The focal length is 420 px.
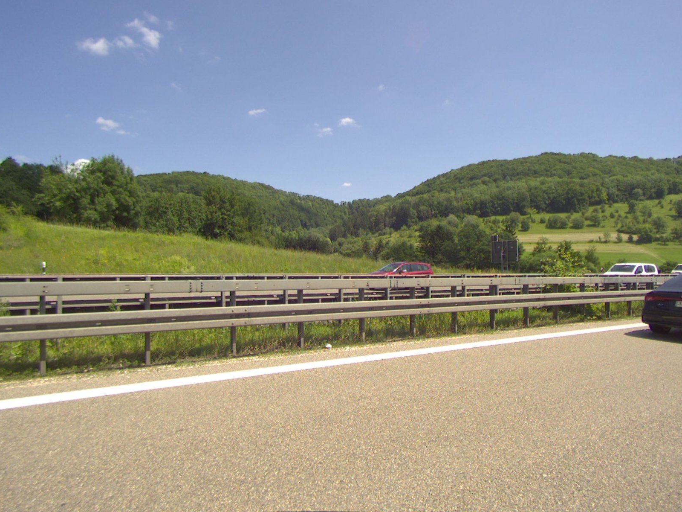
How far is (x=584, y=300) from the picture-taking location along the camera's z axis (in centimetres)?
1331

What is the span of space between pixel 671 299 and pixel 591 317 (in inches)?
157

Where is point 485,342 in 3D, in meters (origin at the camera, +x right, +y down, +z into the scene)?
(2.61, 1.51, 7.76)

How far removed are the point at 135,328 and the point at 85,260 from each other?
22.9 m

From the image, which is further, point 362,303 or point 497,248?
point 497,248

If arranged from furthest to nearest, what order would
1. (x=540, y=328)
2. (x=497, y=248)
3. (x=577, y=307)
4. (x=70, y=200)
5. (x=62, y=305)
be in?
(x=70, y=200)
(x=497, y=248)
(x=577, y=307)
(x=540, y=328)
(x=62, y=305)

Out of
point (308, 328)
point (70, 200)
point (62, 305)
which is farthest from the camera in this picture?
point (70, 200)

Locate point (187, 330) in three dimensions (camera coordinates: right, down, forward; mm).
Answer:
(-2701, 1251, 7252)

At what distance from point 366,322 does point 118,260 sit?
72.3 feet

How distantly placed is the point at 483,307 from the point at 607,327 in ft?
9.06

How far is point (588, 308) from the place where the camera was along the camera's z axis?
13094 millimetres

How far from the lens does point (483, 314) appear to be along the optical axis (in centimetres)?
1128

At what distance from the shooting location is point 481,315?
10.9 meters

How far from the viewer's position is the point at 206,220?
62677mm

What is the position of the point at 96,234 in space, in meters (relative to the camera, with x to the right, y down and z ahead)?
(-16.88, -1.43, 28.22)

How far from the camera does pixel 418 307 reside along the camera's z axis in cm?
877

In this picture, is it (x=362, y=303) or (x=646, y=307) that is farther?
(x=646, y=307)

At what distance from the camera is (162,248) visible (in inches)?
1125

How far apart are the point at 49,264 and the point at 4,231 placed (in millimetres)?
5354

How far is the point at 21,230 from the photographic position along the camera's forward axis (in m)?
26.4

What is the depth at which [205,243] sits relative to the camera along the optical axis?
3153cm

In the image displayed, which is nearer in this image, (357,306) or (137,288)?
(137,288)

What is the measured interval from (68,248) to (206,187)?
39.5m
